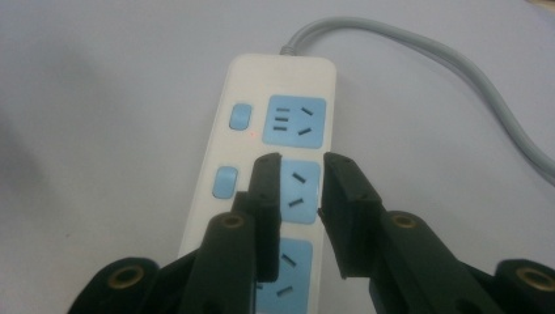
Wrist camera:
Ranking the objects by how close they appear to the image's bottom edge, closest first, does the power strip near (x=274, y=114) rank above the blue switch near (x=225, y=174)?
no
Tearing strips off a print of this image starting at its bottom, which of the blue switch near (x=225, y=174) or the power strip near (x=274, y=114) is torn away first?
the blue switch
